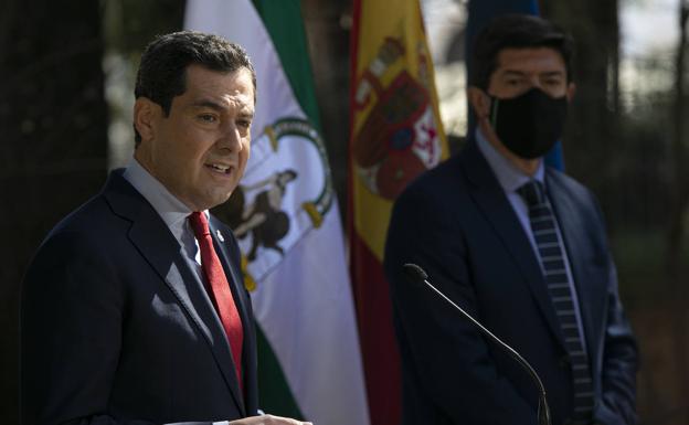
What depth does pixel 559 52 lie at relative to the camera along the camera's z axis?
739 centimetres

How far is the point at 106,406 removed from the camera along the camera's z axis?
442 cm

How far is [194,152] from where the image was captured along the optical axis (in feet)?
15.8

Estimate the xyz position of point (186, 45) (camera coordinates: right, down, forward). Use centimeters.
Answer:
(-33, -34, 481)

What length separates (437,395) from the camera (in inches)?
263

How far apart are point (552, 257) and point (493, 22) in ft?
3.01

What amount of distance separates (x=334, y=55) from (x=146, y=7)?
1239mm

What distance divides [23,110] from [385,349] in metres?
2.08

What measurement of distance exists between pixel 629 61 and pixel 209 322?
9.04 m

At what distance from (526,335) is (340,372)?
1.75 meters

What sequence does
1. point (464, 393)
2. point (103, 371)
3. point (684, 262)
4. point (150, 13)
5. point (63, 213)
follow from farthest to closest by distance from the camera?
point (684, 262), point (150, 13), point (63, 213), point (464, 393), point (103, 371)

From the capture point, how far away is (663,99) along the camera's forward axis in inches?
550

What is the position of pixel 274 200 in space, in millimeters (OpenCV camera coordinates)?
(-247, -43, 8187)

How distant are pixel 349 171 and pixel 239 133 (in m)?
4.12

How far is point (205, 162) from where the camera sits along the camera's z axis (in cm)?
489

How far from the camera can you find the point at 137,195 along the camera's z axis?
4816mm

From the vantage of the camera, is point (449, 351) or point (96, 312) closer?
point (96, 312)

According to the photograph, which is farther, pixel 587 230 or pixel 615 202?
pixel 615 202

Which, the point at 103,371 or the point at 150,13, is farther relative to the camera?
the point at 150,13

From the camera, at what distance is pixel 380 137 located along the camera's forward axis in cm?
896

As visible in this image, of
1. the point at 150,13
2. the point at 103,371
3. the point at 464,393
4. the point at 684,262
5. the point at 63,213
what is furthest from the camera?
the point at 684,262

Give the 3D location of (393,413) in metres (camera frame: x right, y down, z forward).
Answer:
(0.19, 0.77, 8.91)

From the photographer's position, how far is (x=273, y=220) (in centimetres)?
818
